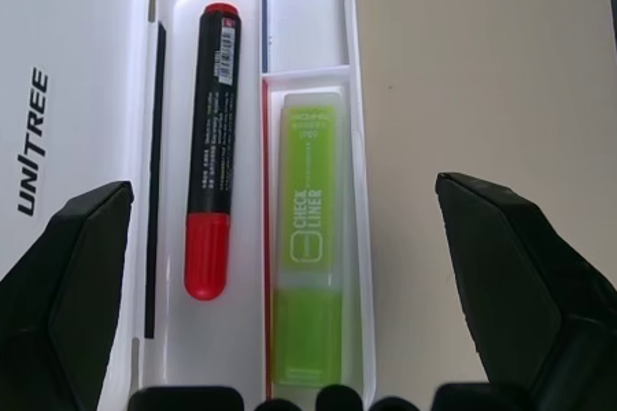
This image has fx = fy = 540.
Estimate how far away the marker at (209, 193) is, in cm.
23.0
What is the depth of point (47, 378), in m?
0.082
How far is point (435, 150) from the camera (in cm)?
21.4
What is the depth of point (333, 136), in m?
0.213
